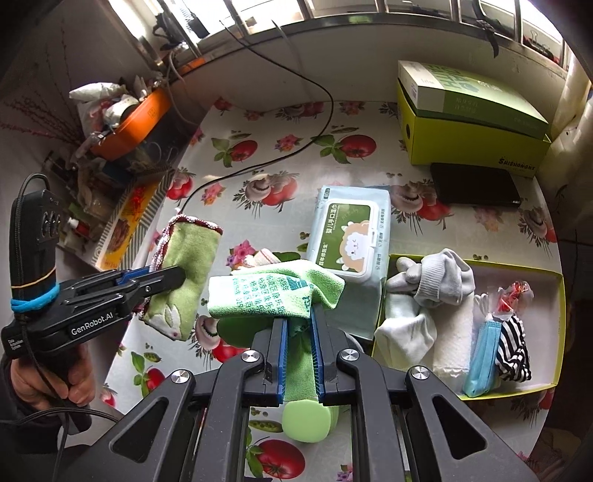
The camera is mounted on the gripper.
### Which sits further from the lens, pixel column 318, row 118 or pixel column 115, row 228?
Pixel column 115, row 228 lies farther out.

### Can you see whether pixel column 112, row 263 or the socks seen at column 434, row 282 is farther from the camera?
Pixel column 112, row 263 is further away.

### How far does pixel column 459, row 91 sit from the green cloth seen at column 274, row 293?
That's roughly 32.2cm.

